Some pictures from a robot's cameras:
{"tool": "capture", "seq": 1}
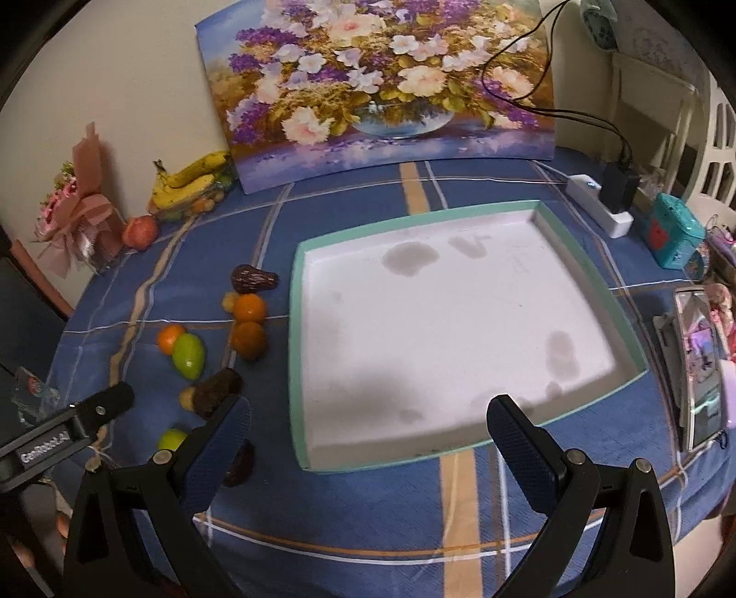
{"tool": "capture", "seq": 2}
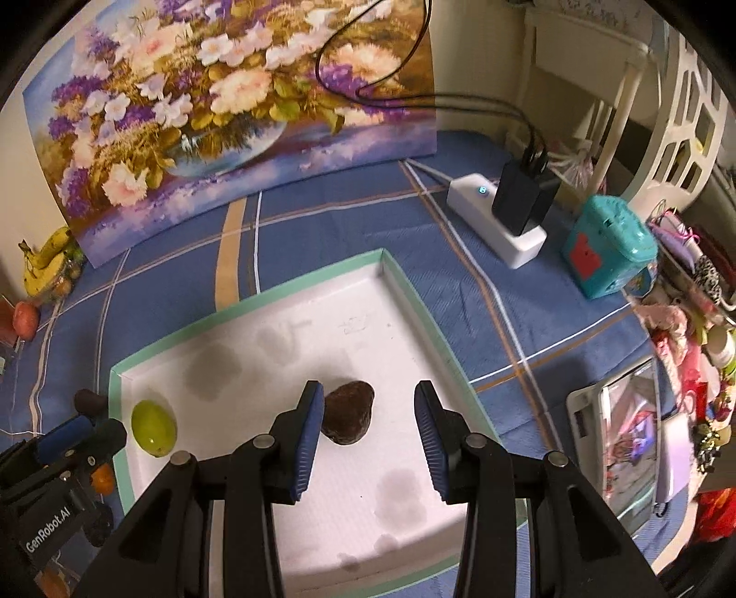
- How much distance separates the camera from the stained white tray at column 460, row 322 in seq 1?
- 23.2 cm
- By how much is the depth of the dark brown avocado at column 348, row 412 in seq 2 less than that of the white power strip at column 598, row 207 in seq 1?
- 10.2 cm
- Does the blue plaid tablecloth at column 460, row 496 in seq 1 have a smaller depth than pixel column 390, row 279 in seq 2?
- Yes
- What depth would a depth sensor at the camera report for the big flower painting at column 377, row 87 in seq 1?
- 32.5 cm
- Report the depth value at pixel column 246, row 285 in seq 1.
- 28.5 cm
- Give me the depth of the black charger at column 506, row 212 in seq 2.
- 21.9 cm
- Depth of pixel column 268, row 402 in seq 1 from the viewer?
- 22.4 cm
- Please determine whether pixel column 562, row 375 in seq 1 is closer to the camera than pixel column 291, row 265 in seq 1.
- Yes
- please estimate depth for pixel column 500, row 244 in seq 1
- 27.3 cm
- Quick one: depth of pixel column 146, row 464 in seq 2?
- 16.5 cm
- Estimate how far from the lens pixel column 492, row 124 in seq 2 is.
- 38.1 cm
